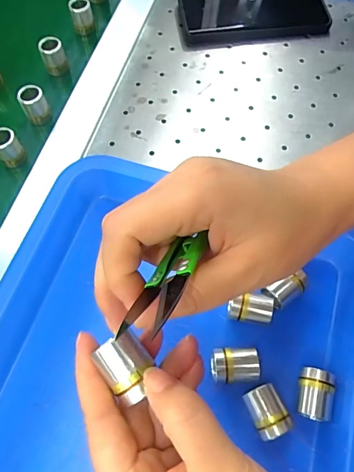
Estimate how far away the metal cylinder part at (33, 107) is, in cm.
37.1
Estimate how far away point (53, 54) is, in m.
0.39
